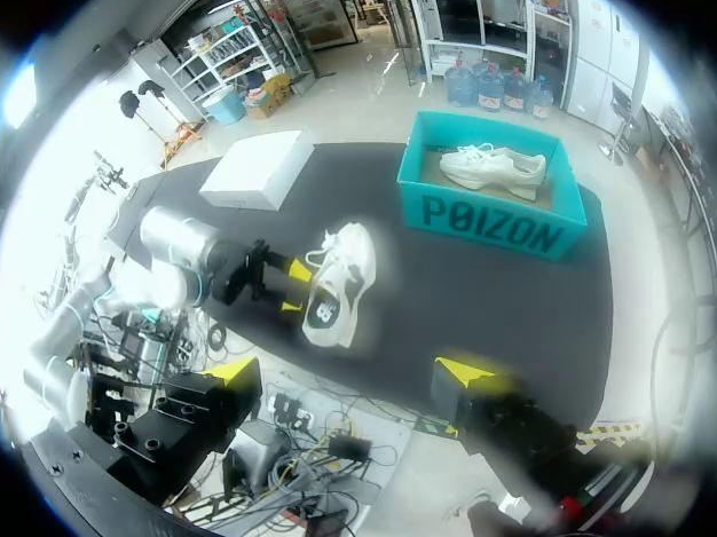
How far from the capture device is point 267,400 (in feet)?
3.644

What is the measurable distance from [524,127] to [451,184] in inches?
10.55

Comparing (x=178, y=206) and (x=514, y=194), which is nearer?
(x=514, y=194)

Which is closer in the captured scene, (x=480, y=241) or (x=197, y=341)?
(x=480, y=241)

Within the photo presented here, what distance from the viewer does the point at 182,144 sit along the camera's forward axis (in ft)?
11.750

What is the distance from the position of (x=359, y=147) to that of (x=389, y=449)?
1.271 meters

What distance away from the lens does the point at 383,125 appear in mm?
1925

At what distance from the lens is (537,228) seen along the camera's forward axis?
383mm

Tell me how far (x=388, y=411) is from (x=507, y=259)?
35.49 inches

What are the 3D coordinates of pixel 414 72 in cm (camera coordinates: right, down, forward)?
(67.3, -229.1, 208.6)

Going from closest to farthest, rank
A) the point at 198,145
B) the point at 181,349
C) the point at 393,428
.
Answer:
the point at 393,428
the point at 181,349
the point at 198,145

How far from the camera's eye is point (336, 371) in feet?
1.592

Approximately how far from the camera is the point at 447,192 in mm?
416

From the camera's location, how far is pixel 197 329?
157.3 cm

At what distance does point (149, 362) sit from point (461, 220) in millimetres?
2250

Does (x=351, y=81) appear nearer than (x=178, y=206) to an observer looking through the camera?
No

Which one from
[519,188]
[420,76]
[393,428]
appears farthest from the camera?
[420,76]

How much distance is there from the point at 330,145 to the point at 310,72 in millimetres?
3205

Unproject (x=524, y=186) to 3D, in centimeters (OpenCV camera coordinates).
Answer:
(41.9, -21.0, 48.0)

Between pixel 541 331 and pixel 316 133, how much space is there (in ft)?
7.925

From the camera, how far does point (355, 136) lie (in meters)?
1.942

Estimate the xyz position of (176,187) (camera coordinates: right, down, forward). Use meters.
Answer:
(-1.072, -0.495, 1.082)

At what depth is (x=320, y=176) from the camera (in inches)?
28.54
